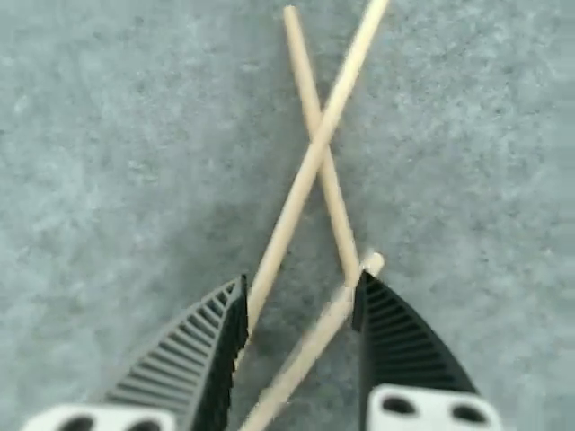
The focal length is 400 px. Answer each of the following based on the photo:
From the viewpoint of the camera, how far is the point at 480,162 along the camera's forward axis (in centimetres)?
15.4

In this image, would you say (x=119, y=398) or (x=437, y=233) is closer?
(x=119, y=398)

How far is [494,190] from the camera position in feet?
0.501

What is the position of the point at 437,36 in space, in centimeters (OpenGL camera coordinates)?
(5.9, 7.0, -15.7)

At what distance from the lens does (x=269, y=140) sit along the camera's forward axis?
0.153 m

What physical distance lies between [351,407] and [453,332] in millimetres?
47

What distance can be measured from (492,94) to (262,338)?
12.7cm

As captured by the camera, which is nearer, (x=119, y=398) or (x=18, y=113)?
(x=119, y=398)

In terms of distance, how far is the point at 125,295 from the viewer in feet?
0.494

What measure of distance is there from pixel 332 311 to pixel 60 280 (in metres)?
0.101

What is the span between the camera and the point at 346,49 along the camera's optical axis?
0.154 meters

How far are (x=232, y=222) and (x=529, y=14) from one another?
0.457 ft

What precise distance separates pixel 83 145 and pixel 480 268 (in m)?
0.156

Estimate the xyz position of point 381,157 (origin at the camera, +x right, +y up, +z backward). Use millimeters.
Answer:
(37, 23, -155)

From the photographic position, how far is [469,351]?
5.87 inches

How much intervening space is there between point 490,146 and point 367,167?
47 mm

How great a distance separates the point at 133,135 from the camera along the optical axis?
0.506 feet

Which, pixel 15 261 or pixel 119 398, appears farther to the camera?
pixel 15 261

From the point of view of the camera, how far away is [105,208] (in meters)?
0.153

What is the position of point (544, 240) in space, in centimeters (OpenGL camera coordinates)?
(9.6, -0.8, -15.1)

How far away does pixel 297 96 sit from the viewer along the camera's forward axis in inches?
6.07
